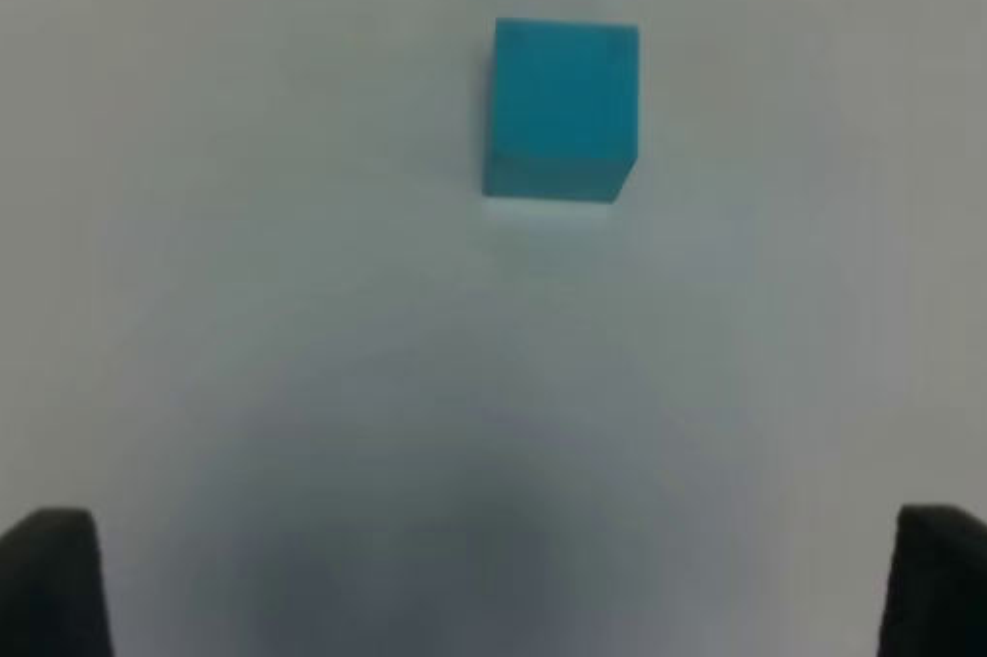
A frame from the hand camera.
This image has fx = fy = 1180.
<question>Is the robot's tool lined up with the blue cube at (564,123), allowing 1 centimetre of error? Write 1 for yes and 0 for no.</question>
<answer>0</answer>
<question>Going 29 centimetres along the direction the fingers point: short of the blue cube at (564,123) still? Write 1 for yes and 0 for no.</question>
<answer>0</answer>
